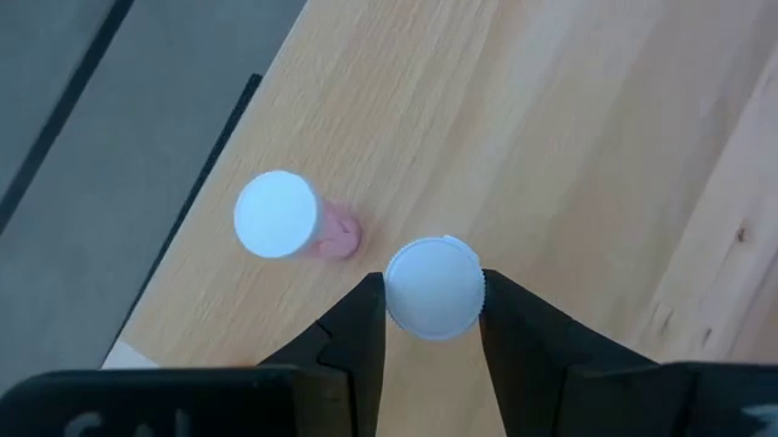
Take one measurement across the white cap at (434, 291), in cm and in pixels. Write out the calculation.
Physical size ≈ 2.5 cm
Edge pixels: (429, 239), (440, 339)
Apparent size = √((440 − 429)² + (339 − 239)²) = 101 px
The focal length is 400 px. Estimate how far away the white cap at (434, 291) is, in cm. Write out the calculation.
Distance from the camera = focal length × physical size ÷ apparent size = 400 × 2.5 ÷ 101 = 9.9 cm
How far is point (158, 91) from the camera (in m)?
1.252
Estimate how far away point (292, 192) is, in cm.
11.2
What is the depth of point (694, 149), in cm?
15.4
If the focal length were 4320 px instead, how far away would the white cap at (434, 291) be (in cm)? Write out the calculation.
Distance from the camera = focal length × physical size ÷ apparent size = 4320 × 2.5 ÷ 101 = 106.9 cm
